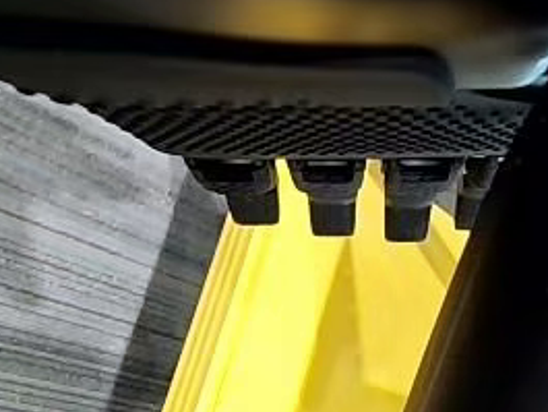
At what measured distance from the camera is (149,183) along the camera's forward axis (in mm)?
705

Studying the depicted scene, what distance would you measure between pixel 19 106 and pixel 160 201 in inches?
6.21

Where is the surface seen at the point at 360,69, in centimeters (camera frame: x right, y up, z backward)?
(0.9, 1.4, -6.6)

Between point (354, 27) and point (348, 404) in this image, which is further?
point (348, 404)

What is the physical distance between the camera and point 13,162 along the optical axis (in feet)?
2.068

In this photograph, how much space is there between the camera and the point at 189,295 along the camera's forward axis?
733mm

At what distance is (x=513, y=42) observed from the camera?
60mm

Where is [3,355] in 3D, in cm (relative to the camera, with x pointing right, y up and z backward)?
(-25.1, -14.3, -62.7)

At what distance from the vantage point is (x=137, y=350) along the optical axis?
701 mm

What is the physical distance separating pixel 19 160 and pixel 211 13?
2.013 feet

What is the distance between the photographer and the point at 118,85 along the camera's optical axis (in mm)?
74

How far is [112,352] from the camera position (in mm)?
685

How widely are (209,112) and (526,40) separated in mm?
43

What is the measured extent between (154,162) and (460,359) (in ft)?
2.131

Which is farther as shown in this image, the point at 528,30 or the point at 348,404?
the point at 348,404

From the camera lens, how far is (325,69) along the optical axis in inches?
2.61

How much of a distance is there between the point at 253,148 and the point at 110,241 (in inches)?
23.70

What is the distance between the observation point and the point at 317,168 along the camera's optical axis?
0.141 metres

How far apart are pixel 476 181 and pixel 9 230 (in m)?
0.565

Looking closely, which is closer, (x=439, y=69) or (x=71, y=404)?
(x=439, y=69)

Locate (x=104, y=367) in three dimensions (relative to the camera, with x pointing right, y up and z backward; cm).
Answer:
(-17.5, -17.1, -68.1)
